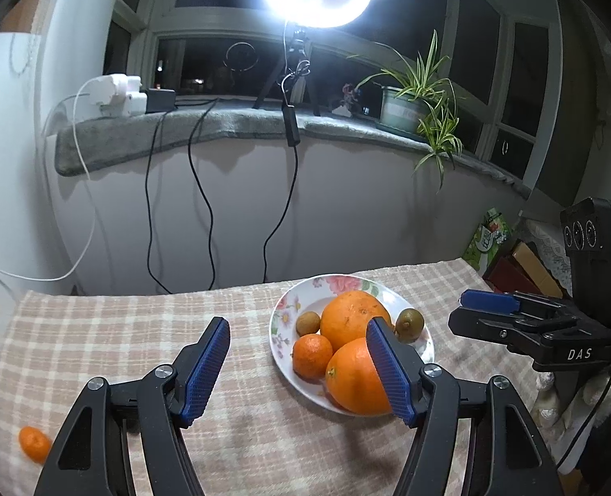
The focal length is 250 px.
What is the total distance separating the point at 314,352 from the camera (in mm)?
186

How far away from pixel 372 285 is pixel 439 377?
24.3 cm

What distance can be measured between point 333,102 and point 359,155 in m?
0.789

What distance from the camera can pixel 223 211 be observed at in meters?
0.432

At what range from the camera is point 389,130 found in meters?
0.521

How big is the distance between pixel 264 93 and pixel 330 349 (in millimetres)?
459

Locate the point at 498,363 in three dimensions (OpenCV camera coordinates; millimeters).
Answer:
(278, 161, 252)

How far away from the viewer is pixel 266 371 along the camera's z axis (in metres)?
0.222

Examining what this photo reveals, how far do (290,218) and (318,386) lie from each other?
35.0 centimetres

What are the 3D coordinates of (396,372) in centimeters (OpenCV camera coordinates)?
(3.3, 4.4, 7.8)

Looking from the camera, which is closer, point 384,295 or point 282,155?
point 384,295

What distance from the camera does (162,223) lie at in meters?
0.399

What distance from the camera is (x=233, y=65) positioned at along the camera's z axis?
93.1cm

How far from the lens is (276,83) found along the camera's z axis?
0.406 m

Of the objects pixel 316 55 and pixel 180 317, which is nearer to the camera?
pixel 180 317

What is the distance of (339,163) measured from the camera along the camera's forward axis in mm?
455

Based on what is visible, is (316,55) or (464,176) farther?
(316,55)
